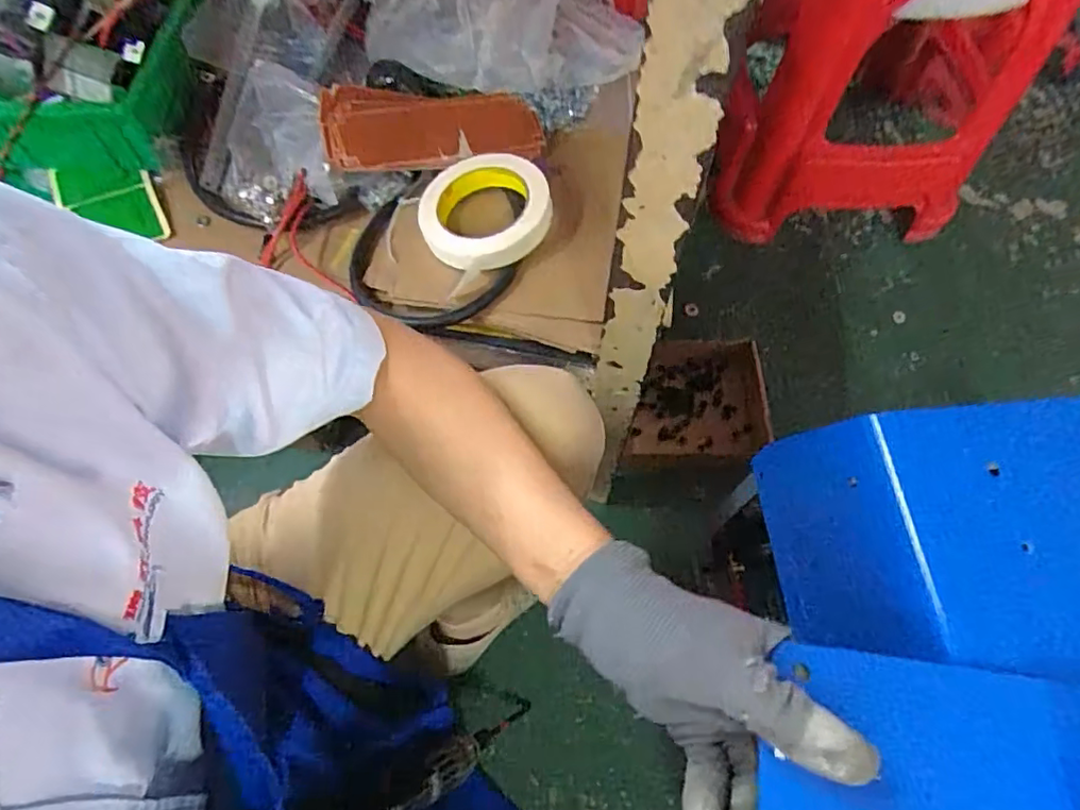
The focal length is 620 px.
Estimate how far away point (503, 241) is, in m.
0.51
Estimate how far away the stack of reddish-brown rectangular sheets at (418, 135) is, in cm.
56.5
